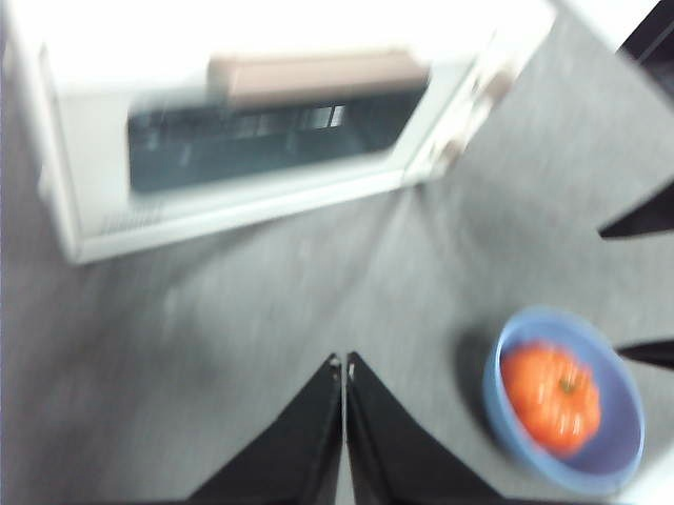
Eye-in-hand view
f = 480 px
- In the image from the wrist camera, what shift lines the gripper up on the bowl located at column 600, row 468? (Unit: centimeters) Use signs: + is right and up.
= (20.2, -22.1)
- What's the distance from my viewpoint to the bowl? (Unit: centimeters)
= 37.9
